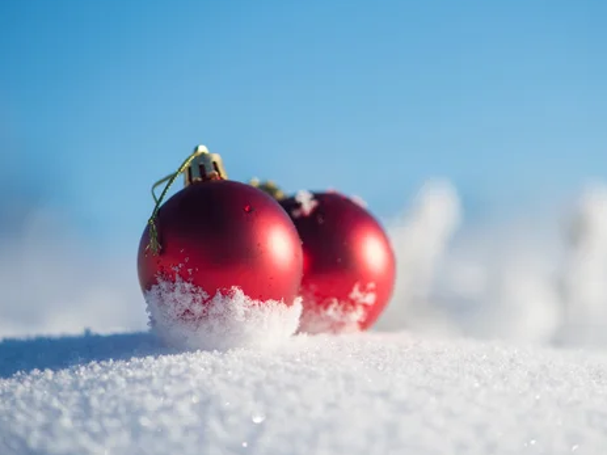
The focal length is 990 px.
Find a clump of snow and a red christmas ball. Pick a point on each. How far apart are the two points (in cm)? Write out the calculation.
Clump of snow: pixel (216, 317), depth ~ 36.4 cm
Red christmas ball: pixel (224, 243), depth ~ 36.6 cm
Offset in the image plane ~ 2.7 cm
Depth offset = 36.6 - 36.4 = 0.2 cm
Straight-line distance = sqrt(offset in the image plane**2 + depth offset**2) = sqrt(2.7**2 + 0.2**2) = 2.7 cm
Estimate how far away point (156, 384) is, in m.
0.317
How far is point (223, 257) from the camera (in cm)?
36.4
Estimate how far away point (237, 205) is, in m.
0.374
